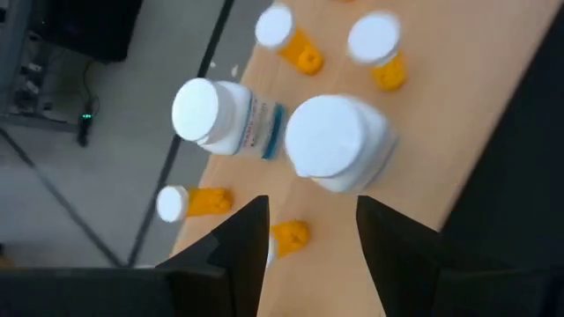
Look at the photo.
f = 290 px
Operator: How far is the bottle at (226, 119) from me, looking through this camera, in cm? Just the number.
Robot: 16.8
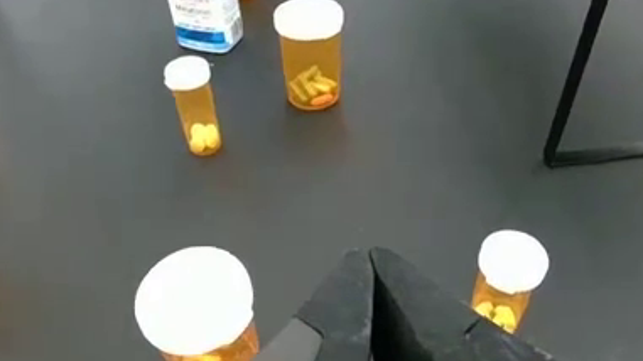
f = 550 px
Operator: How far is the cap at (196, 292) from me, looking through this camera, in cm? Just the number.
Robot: 21.6
